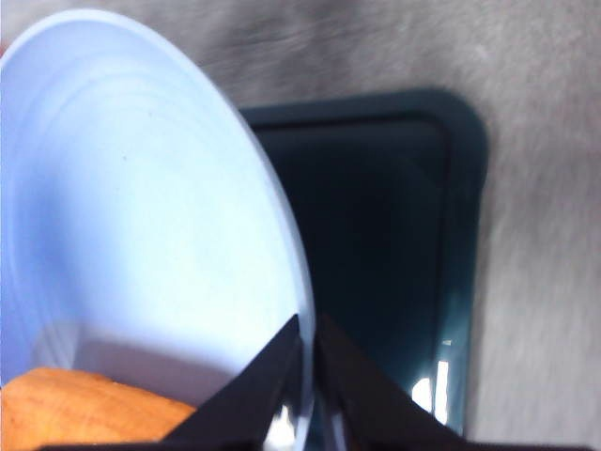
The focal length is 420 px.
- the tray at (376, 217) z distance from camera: 19 centimetres
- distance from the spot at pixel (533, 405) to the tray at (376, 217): 9 centimetres
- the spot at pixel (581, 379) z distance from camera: 15 centimetres
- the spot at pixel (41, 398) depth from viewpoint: 17 centimetres
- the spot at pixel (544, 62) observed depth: 16 centimetres
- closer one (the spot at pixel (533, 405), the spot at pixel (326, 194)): the spot at pixel (533, 405)
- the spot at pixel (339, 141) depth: 20 centimetres
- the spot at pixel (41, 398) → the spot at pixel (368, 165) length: 17 centimetres
